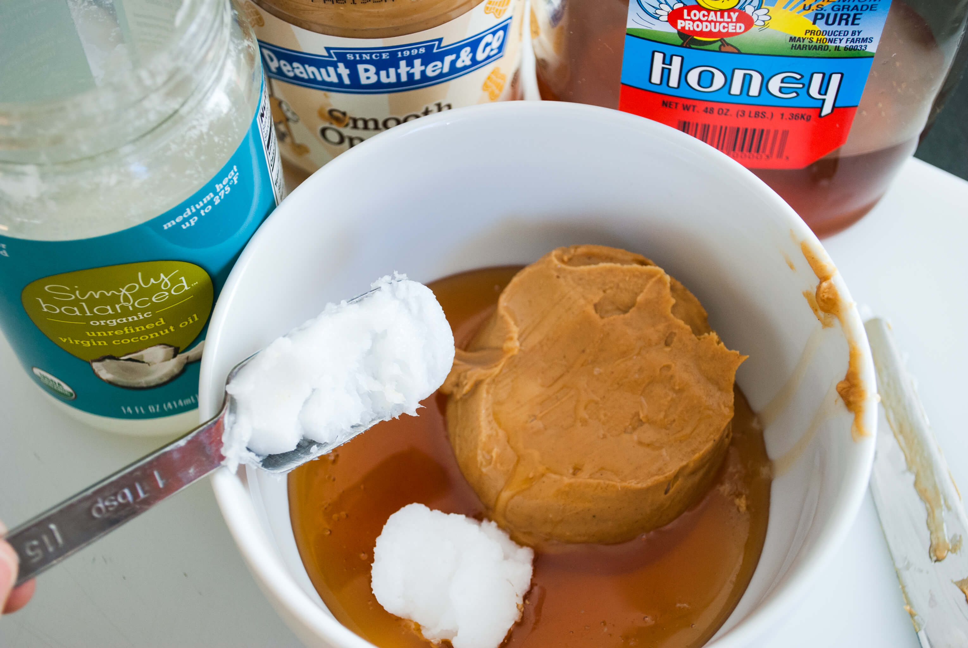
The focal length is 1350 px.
Estimate how far the blue banner on label at (x=386, y=64) lies from the barcode on label at (x=739, y=139) in the physical scene.
A) 10.3 centimetres B) 6.5 centimetres C) 26.3 centimetres D) 16.5 centimetres
A)

Estimate how far the green oval logo at (x=125, y=317) lies from the surface at (x=525, y=487) in the physical scene.
A) 30.5 centimetres B) 18.3 centimetres C) 11.0 centimetres
C)

Estimate how far the surface at (x=305, y=536) lies from the peanut butter scoop in bowl at (x=590, y=399) in the physical scene.
A) 17.8 centimetres B) 8.5 centimetres
B)

